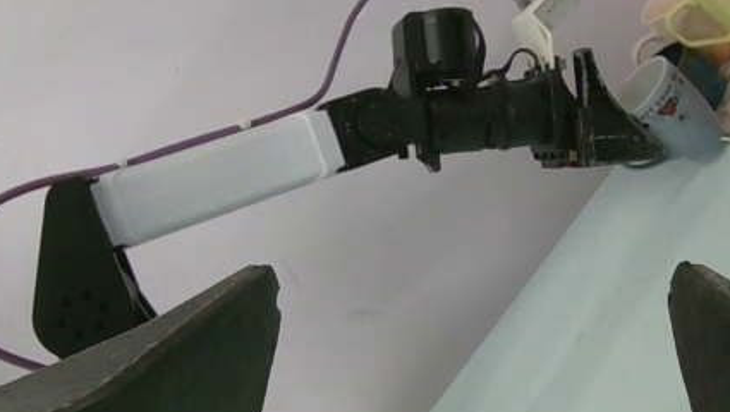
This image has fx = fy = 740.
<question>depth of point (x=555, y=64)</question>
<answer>60.4 cm</answer>
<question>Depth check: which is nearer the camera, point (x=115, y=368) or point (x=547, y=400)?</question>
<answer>point (x=115, y=368)</answer>
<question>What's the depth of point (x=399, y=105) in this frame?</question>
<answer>58.7 cm</answer>
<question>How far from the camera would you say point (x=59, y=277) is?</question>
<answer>55.0 cm</answer>
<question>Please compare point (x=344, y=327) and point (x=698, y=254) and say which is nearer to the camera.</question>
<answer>point (x=698, y=254)</answer>
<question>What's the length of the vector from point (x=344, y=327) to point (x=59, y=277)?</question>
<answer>40.6 cm</answer>
